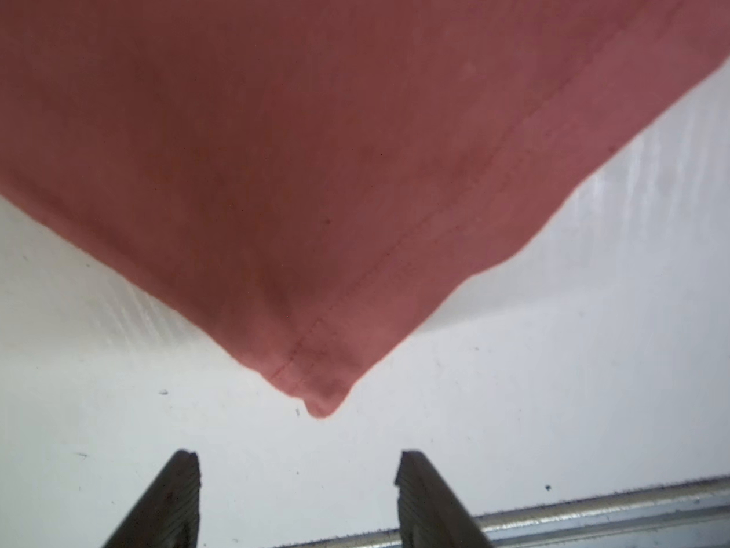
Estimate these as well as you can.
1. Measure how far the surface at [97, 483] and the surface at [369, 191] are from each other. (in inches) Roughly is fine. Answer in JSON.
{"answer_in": 6}
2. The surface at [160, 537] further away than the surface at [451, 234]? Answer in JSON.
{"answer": false}
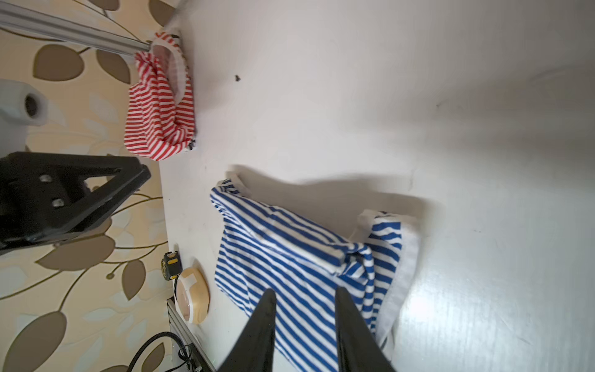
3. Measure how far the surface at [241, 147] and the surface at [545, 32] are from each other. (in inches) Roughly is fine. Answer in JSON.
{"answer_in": 11}
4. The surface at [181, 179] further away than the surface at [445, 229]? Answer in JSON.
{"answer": true}
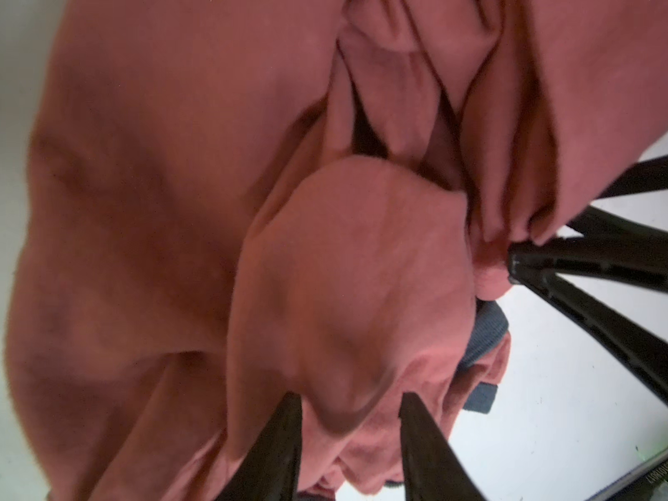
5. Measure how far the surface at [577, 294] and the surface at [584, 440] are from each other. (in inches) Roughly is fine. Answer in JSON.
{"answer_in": 9}
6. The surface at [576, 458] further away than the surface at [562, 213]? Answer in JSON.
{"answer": true}
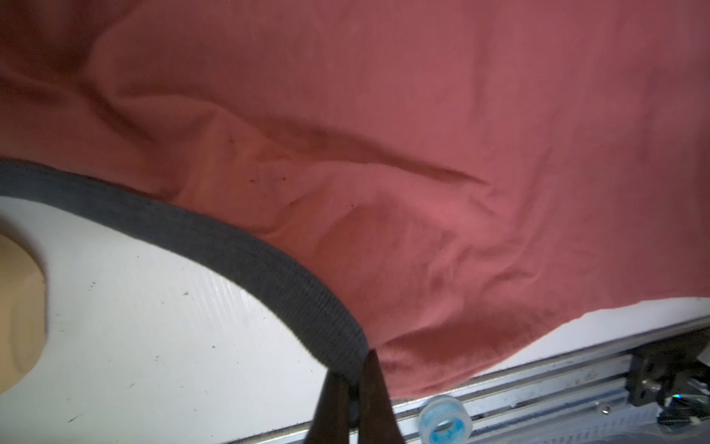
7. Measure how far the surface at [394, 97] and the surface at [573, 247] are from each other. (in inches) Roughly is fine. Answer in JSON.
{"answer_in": 7}
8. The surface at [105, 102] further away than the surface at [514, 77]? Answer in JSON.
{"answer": false}
